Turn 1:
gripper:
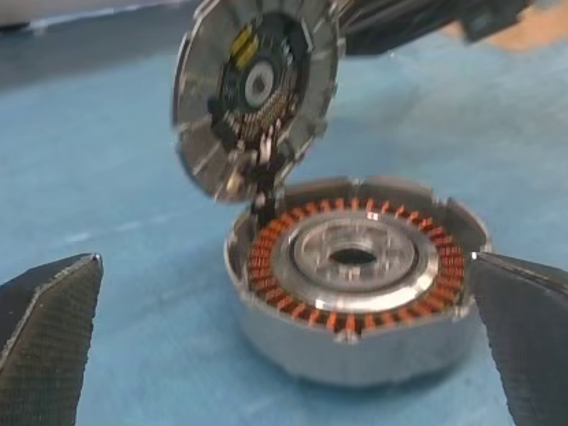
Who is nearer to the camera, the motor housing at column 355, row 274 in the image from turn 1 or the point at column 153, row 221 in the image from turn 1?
the motor housing at column 355, row 274 in the image from turn 1
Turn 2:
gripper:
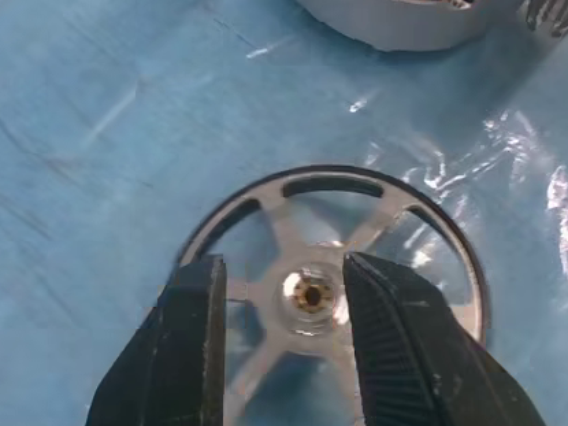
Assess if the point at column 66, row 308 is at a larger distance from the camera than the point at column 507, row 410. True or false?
true
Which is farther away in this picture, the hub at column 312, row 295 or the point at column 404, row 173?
the point at column 404, row 173
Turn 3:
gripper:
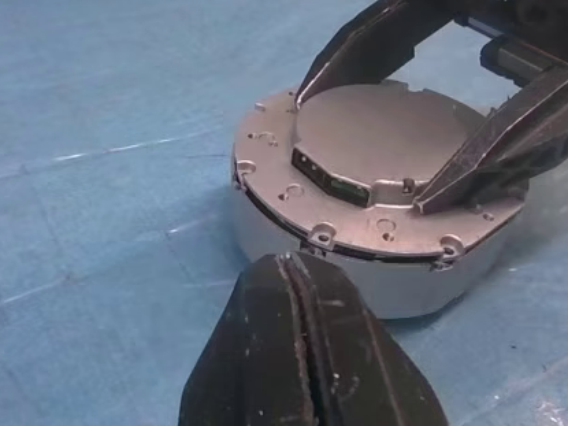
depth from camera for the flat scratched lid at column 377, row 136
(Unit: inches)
6.9 in
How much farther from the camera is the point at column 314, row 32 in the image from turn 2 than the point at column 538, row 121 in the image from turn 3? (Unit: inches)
1.5 in
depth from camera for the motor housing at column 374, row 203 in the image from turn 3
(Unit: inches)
6.4 in
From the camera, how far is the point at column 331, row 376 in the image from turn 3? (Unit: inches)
2.6 in
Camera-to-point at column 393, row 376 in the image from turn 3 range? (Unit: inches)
2.7 in
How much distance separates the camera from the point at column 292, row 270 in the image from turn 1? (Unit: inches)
7.7 in
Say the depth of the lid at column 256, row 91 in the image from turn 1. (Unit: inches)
8.3 in
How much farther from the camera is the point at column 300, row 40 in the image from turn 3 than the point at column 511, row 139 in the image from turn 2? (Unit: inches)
5.6 in
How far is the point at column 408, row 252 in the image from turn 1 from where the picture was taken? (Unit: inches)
7.9 in
